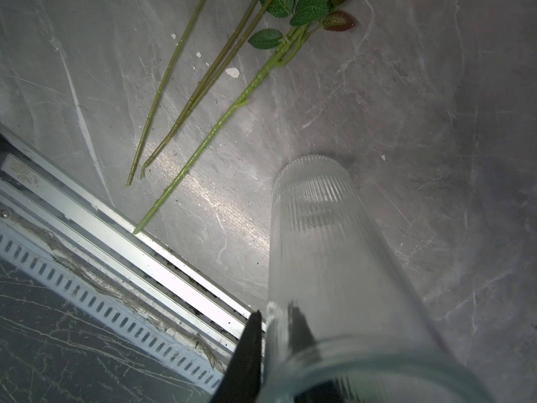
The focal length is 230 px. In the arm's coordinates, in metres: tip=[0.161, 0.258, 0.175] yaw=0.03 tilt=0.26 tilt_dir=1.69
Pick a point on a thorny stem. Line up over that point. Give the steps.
Thorny stem: pixel (191, 20)
Going straight down, the gripper lands at: (272, 309)
Gap right in the picture ≈ -0.080 m
Gap up in the picture ≈ 0.176 m
Picture right, in the arm's axes = (cos(yaw), sin(yaw)) = (cos(0.03), sin(0.03)) = (1.000, 0.030)
Picture up, in the arm's axes = (-sin(yaw), cos(yaw)) = (-0.030, 1.000)
Move = gap right × picture right + gap up × picture up = -0.080 × (1.000, 0.030) + 0.176 × (-0.030, 1.000) = (-0.085, 0.174) m
Goal = tip + move = (0.161, 0.258) + (-0.085, 0.174) = (0.076, 0.432) m
Distance to move = √((-0.085)² + 0.174²) = 0.194 m
Already lined up (within 0.02 m)? 0.194 ≥ 0.02, so no
